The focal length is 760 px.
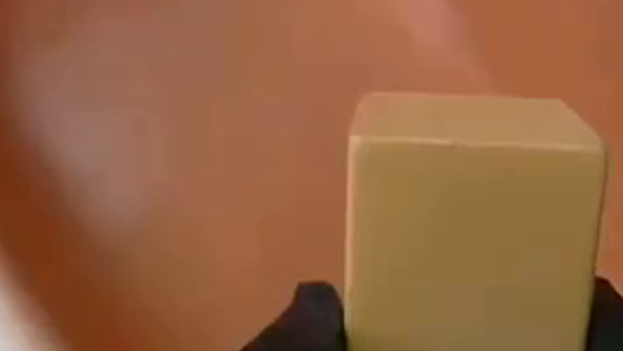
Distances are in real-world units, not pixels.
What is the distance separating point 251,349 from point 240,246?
0.114 metres

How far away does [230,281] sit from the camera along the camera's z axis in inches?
7.67

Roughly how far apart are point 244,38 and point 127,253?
62mm

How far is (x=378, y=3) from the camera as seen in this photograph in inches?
8.04

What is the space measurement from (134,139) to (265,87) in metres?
0.035

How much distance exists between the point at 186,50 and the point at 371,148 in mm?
121

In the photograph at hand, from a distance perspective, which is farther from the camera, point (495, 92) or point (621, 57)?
point (495, 92)

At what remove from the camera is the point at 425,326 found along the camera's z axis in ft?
0.289

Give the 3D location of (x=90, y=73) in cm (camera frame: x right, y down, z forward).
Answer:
(-5.4, -2.5, 19.3)

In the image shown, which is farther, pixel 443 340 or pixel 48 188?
pixel 48 188

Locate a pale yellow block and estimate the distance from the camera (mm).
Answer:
(469,331), 88 mm

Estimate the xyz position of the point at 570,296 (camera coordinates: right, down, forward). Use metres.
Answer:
(0.030, 0.014, 0.085)

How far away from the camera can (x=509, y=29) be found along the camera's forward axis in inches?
7.39

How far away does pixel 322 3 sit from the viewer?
0.201 meters

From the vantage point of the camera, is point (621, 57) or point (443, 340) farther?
point (621, 57)

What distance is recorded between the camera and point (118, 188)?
0.629ft

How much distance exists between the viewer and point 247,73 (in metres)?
0.197

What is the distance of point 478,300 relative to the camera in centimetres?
8.7
